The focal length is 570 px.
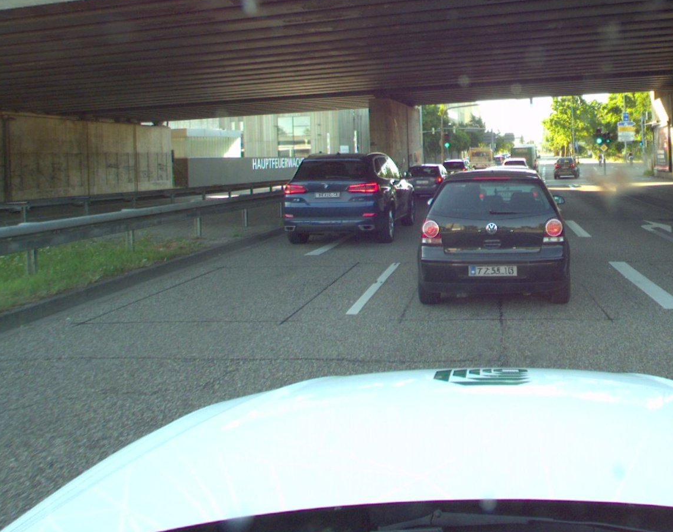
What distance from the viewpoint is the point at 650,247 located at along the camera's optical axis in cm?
914

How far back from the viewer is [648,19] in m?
13.0

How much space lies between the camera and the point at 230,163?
5523 centimetres

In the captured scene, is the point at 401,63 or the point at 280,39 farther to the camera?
the point at 401,63

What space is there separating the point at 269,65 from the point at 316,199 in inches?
458

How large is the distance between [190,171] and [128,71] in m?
28.6

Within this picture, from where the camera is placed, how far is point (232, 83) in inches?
970

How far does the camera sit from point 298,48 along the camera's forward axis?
17.2 meters

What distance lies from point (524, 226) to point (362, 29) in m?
11.3

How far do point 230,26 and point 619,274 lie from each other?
11545 mm

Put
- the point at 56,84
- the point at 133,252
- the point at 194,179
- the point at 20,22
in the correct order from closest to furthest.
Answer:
the point at 133,252 < the point at 20,22 < the point at 56,84 < the point at 194,179

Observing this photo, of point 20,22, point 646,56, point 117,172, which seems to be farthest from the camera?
point 117,172

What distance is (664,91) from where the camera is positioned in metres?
29.9

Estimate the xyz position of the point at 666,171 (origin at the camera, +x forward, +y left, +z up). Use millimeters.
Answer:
(28681, -18307, 4845)

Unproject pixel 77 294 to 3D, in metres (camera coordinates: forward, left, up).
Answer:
(7.57, 2.81, -0.23)

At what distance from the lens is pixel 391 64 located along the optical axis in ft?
66.2

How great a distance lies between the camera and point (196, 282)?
8.37 m

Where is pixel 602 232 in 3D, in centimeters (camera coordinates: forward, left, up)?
(1118, -550, 58)

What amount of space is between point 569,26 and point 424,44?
4491mm

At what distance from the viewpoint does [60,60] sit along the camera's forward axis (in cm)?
1983

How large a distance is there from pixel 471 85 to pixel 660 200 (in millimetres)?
13613

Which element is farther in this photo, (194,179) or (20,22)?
(194,179)

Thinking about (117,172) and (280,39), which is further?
(117,172)
